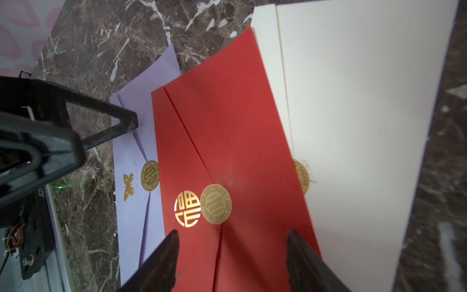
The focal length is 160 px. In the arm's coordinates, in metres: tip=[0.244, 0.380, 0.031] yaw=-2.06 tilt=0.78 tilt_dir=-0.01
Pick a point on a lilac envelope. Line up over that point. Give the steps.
Lilac envelope: pixel (140, 219)
Where the gripper would land: (243, 232)
Offset right in the picture ≈ -0.106 m
Offset up in the picture ≈ -0.002 m
Picture right, in the arm's axes = (cos(yaw), sin(yaw)) = (cos(-2.06), sin(-2.06)) = (-0.470, -0.883)
Picture up, in the arm's axes = (-sin(yaw), cos(yaw)) = (0.883, -0.470)
Move = offset right × picture right + offset up × picture up = -0.106 × (-0.470, -0.883) + (-0.002) × (0.883, -0.470) = (0.048, 0.095) m
New position = tip + move = (0.244, 0.380) + (0.048, 0.095) = (0.292, 0.475) m
Length of the move = √(0.048² + 0.095²) = 0.106 m
Lined up before the move (within 0.02 m)? 0.106 ≥ 0.02, so no
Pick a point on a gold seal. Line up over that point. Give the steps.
Gold seal: pixel (216, 201)
Where the gripper would land: (243, 232)
Offset right in the picture ≈ -0.021 m
Offset up in the picture ≈ 0.018 m
Picture right, in the arm's axes = (cos(yaw), sin(yaw)) = (cos(-2.06), sin(-2.06)) = (-0.470, -0.883)
Picture up, in the arm's axes = (-sin(yaw), cos(yaw)) = (0.883, -0.470)
Move = offset right × picture right + offset up × picture up = -0.021 × (-0.470, -0.883) + 0.018 × (0.883, -0.470) = (0.026, 0.010) m
New position = tip + move = (0.244, 0.380) + (0.026, 0.010) = (0.270, 0.390) m
Length of the move = √(0.026² + 0.010²) = 0.028 m
Lined up before the move (within 0.02 m)? 0.028 ≥ 0.02, so no
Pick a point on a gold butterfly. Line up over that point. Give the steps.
Gold butterfly: pixel (129, 190)
Where the gripper would land: (243, 232)
Offset right in the picture ≈ -0.125 m
Offset up in the picture ≈ 0.023 m
Picture right, in the arm's axes = (cos(yaw), sin(yaw)) = (cos(-2.06), sin(-2.06)) = (-0.470, -0.883)
Picture up, in the arm's axes = (-sin(yaw), cos(yaw)) = (0.883, -0.470)
Move = offset right × picture right + offset up × picture up = -0.125 × (-0.470, -0.883) + 0.023 × (0.883, -0.470) = (0.079, 0.100) m
New position = tip + move = (0.244, 0.380) + (0.079, 0.100) = (0.323, 0.480) m
Length of the move = √(0.079² + 0.100²) = 0.127 m
Lined up before the move (within 0.02 m)? 0.127 ≥ 0.02, so no
